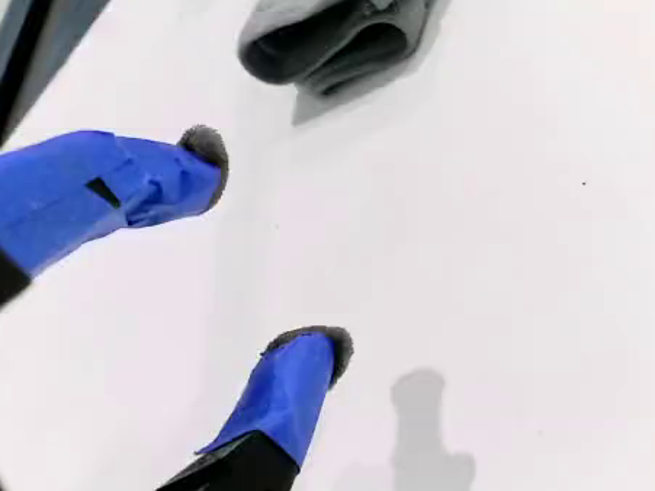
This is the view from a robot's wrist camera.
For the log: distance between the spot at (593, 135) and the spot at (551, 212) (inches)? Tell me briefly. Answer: Around 0.9 in, point to point.
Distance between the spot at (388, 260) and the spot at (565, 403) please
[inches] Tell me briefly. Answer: ~2.8 in
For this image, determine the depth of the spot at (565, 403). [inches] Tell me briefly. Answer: Maybe 5.4 in.
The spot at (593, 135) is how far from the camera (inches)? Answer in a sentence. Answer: It's about 6.3 in away.
